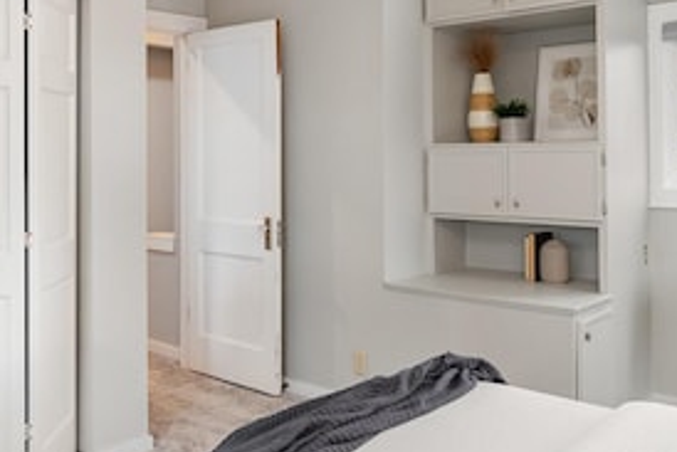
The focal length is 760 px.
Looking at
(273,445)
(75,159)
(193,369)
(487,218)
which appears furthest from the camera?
(193,369)

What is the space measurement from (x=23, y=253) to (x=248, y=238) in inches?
65.0

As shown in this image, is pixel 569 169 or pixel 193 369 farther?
pixel 193 369

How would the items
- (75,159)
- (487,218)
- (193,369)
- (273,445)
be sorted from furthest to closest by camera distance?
(193,369)
(487,218)
(75,159)
(273,445)

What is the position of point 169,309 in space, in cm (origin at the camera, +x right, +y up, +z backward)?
(-113, -55, -509)

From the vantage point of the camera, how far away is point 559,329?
3400 mm

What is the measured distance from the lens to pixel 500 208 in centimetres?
386

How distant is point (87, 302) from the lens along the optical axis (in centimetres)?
332

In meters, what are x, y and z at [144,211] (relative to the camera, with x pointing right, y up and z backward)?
(-0.91, 0.08, -3.55)

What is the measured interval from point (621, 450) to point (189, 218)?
325cm

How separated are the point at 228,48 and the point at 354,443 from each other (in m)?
2.91

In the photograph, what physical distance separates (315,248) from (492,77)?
1.40 metres

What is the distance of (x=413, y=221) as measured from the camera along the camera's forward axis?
408 centimetres

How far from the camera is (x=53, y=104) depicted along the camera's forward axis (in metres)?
2.95

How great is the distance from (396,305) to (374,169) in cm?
70

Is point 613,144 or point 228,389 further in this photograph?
point 228,389

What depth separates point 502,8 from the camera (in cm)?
372

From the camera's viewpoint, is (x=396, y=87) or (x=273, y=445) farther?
(x=396, y=87)

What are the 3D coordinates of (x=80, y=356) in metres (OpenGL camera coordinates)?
(-1.14, -0.57, -3.36)

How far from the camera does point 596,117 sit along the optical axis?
380cm

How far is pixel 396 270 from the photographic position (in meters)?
3.99

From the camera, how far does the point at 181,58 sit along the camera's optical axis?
453 cm

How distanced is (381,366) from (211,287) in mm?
1206
